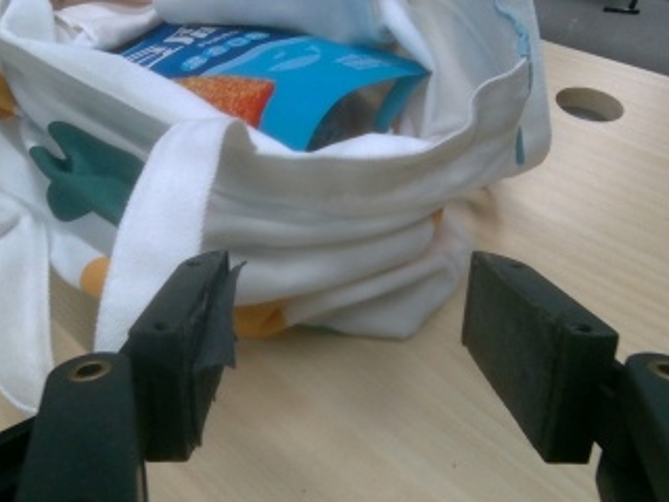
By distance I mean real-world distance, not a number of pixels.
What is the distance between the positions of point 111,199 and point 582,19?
2329mm

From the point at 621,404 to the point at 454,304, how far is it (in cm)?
17.2

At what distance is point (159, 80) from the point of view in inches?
7.13

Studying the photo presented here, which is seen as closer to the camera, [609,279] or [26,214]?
[26,214]

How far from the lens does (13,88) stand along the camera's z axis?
23.1cm

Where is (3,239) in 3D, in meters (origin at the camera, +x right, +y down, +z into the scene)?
(-0.148, -0.005, 0.192)

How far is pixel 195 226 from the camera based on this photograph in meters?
0.114

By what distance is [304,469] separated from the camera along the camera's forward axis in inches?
7.28

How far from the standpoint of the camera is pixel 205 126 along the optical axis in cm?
13.0

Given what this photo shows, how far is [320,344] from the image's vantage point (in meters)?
0.222

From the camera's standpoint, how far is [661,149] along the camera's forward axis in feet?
1.078

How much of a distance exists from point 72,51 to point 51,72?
1.4 cm

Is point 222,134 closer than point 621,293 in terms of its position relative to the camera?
Yes

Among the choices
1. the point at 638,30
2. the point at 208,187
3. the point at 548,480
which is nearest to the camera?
the point at 208,187

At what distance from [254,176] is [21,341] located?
11.5cm

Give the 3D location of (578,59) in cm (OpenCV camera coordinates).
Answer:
(21.3, -16.8, 41.2)

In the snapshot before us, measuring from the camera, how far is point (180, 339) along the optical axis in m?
0.066
